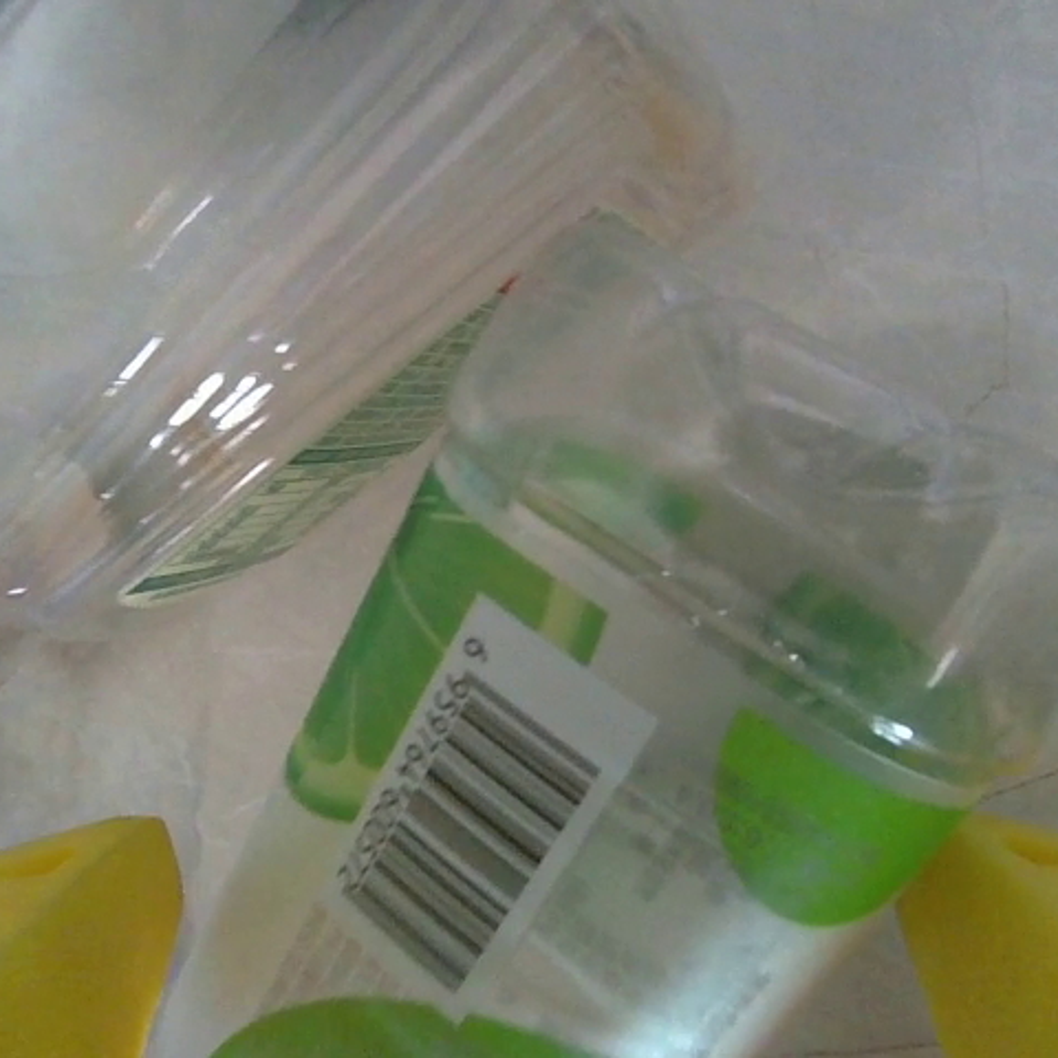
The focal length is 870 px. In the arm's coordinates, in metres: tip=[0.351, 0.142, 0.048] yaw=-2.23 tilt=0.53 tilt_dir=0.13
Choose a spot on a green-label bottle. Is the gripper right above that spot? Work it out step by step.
Green-label bottle: pixel (554, 794)
Spot straight below the gripper: (534, 858)
Error right in the picture ~ 0.011 m
Error up in the picture ~ 0.017 m
Picture right, in the arm's axes = (cos(yaw), sin(yaw)) = (cos(-2.23), sin(-2.23)) = (-0.612, -0.790)
Picture up, in the arm's axes = (-sin(yaw), cos(yaw)) = (0.790, -0.612)
Move = error right * picture right + error up * picture up = 0.011 * (-0.612, -0.790) + 0.017 * (0.790, -0.612) = (0.007, -0.019) m
Target = tip + move = (0.351, 0.142) + (0.007, -0.019) = (0.358, 0.123) m
Length of the move = sqrt(0.007**2 + (-0.019)**2) = 0.02025 m
Lined up (within 0.02 m)? 0.02025 >= 0.02, so no
